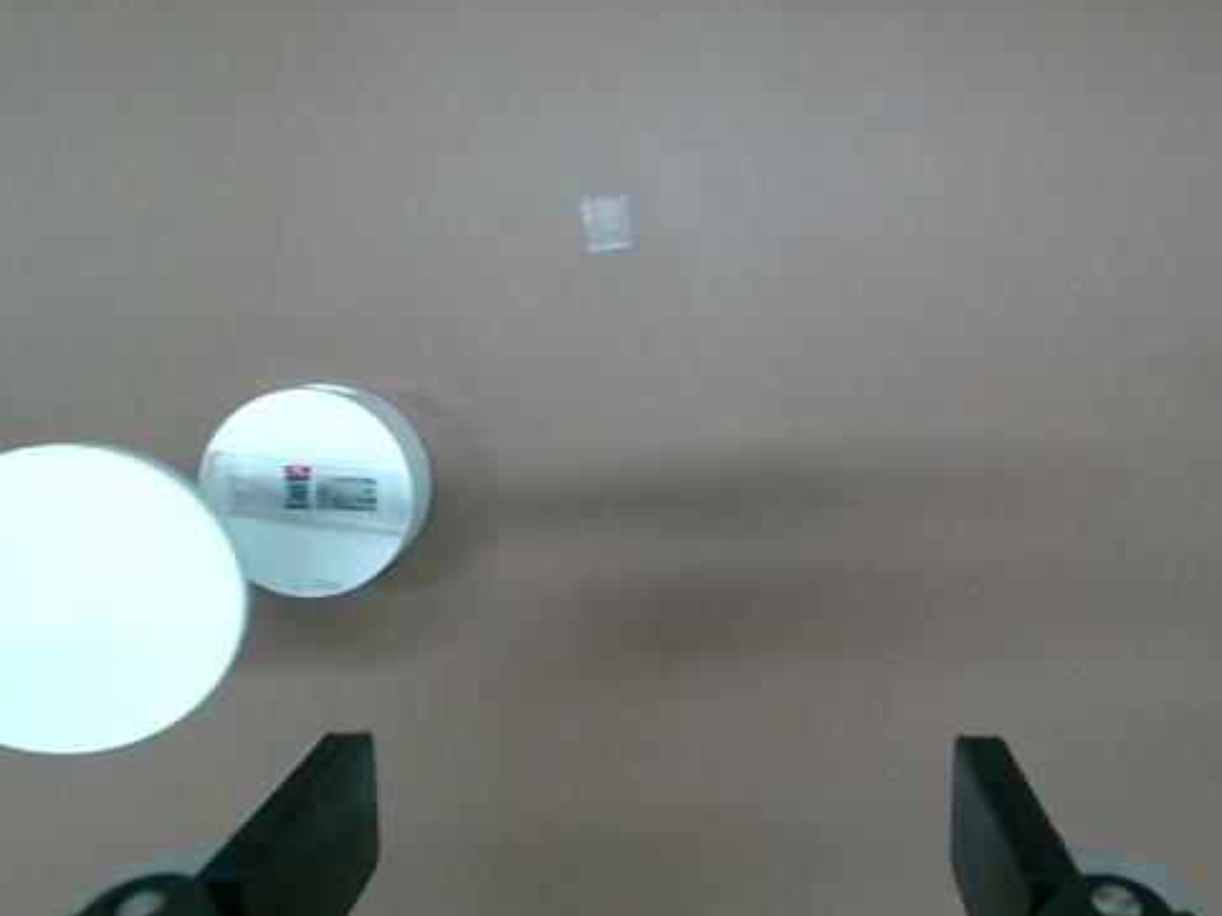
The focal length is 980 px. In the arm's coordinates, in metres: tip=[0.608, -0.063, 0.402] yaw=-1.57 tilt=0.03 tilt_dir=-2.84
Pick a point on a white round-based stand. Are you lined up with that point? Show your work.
White round-based stand: pixel (312, 476)
Where the gripper would land: (705, 410)
Offset right in the picture ≈ -0.218 m
Offset up in the picture ≈ -0.028 m
Picture right, in the arm's axes = (cos(yaw), sin(yaw)) = (cos(-1.57), sin(-1.57)) = (0.001, -1.000)
Picture up, in the arm's axes = (-sin(yaw), cos(yaw)) = (1.000, 0.001)
Move = offset right × picture right + offset up × picture up = -0.218 × (0.001, -1.000) + (-0.028) × (1.000, 0.001) = (-0.028, 0.218) m
Goal = tip + move = (0.608, -0.063) + (-0.028, 0.218) = (0.580, 0.155) m
Distance to move = √((-0.028)² + 0.218²) = 0.220 m
Lined up (within 0.02 m)? 0.220 ≥ 0.02, so no
